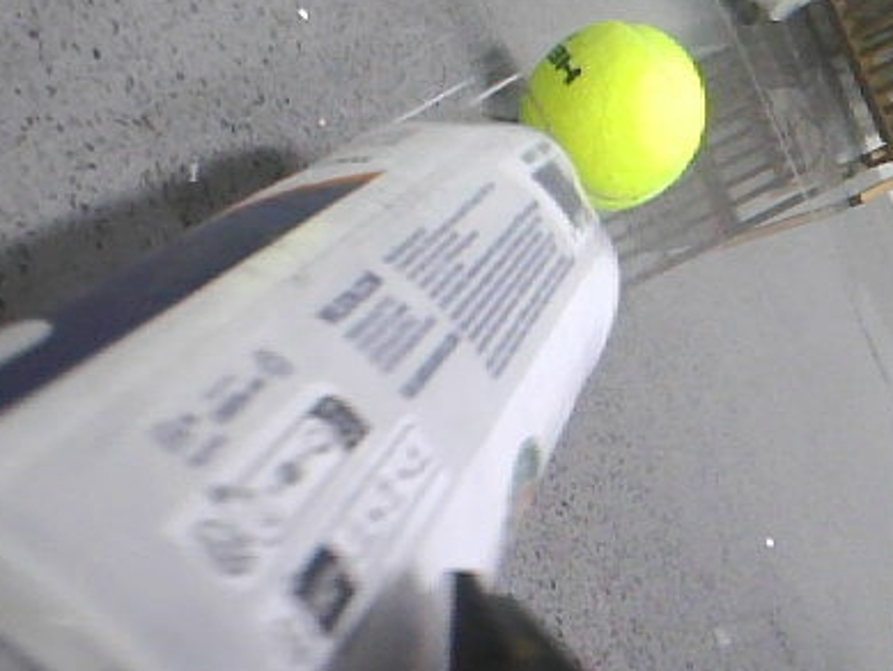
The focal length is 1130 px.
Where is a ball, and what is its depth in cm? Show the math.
Location: (616, 88)
Edges: (565, 41), (679, 173)
Span in pixels = sqrt((679 - 565)^2 + (173 - 41)^2) = 174 px
Actual span ≈ 6.1 cm
Depth = focal length * actual span / span in pixels = 1130 * 6.1 / 174 = 39.6 cm
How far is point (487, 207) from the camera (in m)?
0.20
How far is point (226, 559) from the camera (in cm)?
9.8
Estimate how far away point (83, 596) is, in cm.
8.4
